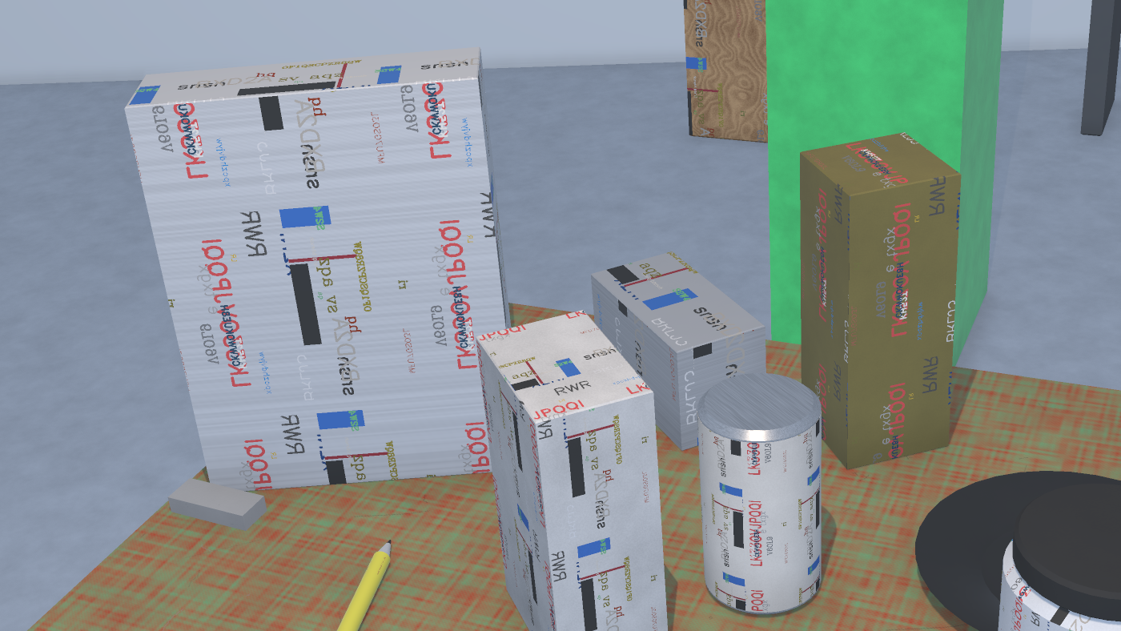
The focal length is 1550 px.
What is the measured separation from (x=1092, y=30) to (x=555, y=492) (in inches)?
100.09

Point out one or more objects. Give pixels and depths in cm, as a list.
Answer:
- box (327, 262): 92.9 cm

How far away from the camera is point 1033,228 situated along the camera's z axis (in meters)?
2.754

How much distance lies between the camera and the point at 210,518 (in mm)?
979

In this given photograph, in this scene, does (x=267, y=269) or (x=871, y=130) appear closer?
(x=267, y=269)

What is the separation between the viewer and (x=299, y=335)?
953 millimetres

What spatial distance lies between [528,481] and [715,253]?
2021 millimetres

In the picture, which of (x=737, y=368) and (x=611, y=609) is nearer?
(x=611, y=609)

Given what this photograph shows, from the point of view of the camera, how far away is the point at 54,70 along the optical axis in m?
3.884

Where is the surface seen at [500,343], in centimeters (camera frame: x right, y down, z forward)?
(-3.1, 1.4, 80.7)

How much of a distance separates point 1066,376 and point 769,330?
465mm

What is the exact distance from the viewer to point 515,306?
1.203 meters

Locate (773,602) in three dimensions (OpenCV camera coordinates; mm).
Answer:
(117, 158, 851)

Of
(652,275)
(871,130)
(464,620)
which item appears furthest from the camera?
(871,130)

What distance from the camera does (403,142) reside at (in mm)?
893

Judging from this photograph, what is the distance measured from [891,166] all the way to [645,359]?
212 mm

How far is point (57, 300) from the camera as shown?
2.814 metres

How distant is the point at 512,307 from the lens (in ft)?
3.946
